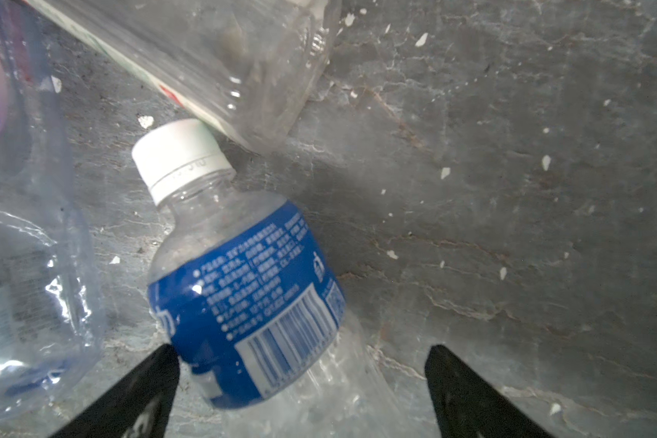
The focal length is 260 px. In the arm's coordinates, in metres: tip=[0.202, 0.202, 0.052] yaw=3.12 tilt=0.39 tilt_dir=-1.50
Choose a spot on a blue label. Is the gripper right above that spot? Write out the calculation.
Blue label: pixel (247, 297)
Going straight down, the gripper lands at: (301, 355)
Error right in the image ≈ -0.016 m
Error up in the image ≈ 0.028 m
Image right, in the arm's axes = (cos(yaw), sin(yaw)) = (cos(3.12), sin(3.12)) = (-1.000, 0.022)
Image up, in the arm's axes = (-sin(yaw), cos(yaw)) = (-0.022, -1.000)
Move = error right · image right + error up · image up = -0.016 · (-1.000, 0.022) + 0.028 · (-0.022, -1.000) = (0.015, -0.028) m
New position = tip + move = (0.202, 0.202) + (0.015, -0.028) = (0.217, 0.174) m
Length of the move = √(0.015² + (-0.028)²) = 0.032 m
Lined up (within 0.02 m)? 0.032 ≥ 0.02, so no
